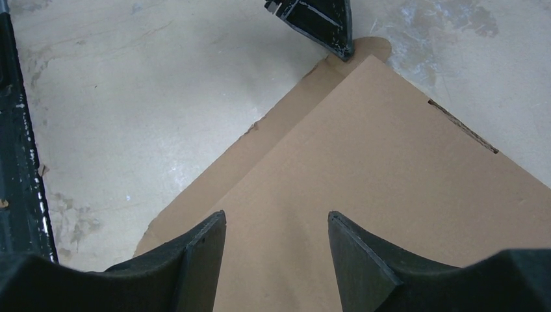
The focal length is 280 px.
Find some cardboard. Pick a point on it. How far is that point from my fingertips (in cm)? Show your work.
Where the fingertips would meet: pixel (277, 210), depth ≈ 14.8 cm
Cardboard: pixel (182, 214), depth ≈ 29.1 cm
Forward = object depth - fingertip depth = 29.1 - 14.8 = 14.3 cm
Right of the fingertips ≈ -9.9 cm
Down from the fingertips ≈ 3.0 cm
Straight-line distance = √(forward² + right² + down²) = √(14.3² + (-9.9)² + 3.0²) = 17.6 cm
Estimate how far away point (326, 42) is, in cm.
27.9
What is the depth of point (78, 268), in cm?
29.7
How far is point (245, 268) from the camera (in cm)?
20.6
